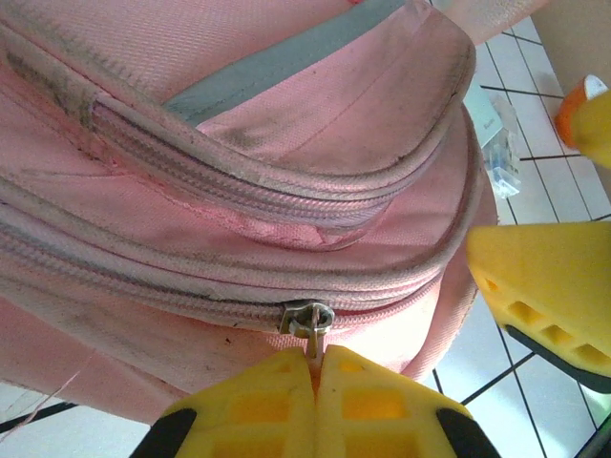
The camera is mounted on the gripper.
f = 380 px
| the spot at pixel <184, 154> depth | 7.8 cm |
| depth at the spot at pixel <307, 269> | 8.8 cm |
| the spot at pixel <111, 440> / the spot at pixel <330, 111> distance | 17.6 cm |
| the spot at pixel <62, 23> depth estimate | 8.2 cm |
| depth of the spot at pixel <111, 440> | 17.3 cm |
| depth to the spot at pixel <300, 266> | 8.7 cm |
